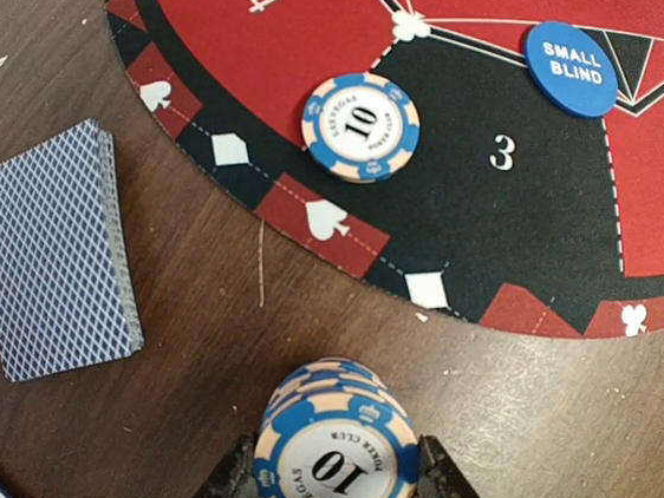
the camera and the point at (7, 309) more than 0.05 m apart?
yes
Is the point at (518, 149) at less than 0.18 m from the camera?
yes
what is distance of the point at (267, 203) to the camera
[meters]
roughly 0.133 m
The point at (474, 165) — depth? [meters]
roughly 0.136 m
